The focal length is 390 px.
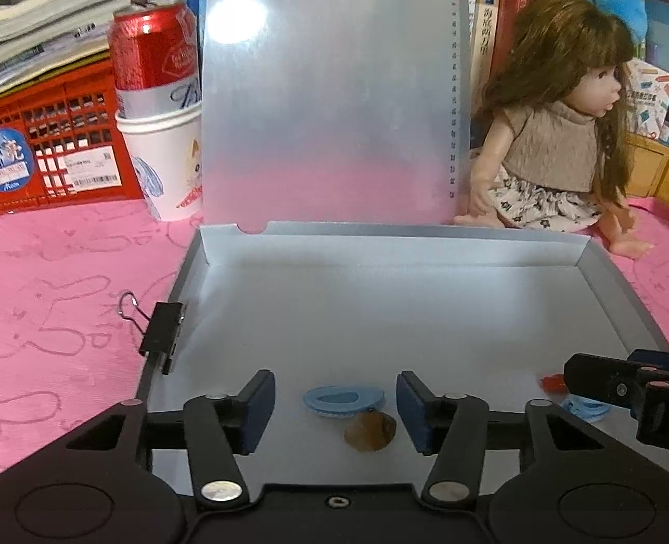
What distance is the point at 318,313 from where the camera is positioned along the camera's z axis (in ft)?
0.764

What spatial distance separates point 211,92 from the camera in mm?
265

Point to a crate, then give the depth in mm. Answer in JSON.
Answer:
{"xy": [23, 160], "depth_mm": 305}

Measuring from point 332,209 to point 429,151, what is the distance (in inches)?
3.81

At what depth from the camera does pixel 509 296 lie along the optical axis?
24.9 centimetres

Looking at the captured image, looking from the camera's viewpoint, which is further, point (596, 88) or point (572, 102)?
point (572, 102)

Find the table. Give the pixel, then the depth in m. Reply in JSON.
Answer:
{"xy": [28, 290], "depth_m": 0.241}

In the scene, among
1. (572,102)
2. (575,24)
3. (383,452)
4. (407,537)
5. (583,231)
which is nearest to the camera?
(407,537)

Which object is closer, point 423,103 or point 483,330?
point 483,330

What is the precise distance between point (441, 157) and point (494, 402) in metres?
0.209

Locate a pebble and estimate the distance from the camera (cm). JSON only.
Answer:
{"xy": [370, 431], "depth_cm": 16.5}

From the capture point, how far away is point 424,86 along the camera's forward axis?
0.296 meters

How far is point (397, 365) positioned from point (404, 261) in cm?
8.4

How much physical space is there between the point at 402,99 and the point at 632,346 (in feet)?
0.861

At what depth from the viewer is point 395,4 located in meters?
0.270

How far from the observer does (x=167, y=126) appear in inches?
10.00

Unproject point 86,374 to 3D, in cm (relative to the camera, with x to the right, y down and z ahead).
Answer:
(-14.8, 6.0, 19.2)

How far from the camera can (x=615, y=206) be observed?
0.956 feet

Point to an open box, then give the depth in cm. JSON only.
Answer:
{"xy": [616, 295], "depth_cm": 23.1}

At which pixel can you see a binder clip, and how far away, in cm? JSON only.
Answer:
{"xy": [161, 329], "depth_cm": 17.9}

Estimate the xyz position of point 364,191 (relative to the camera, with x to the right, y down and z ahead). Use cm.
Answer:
(2.5, -6.7, 31.5)

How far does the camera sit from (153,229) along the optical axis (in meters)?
0.305
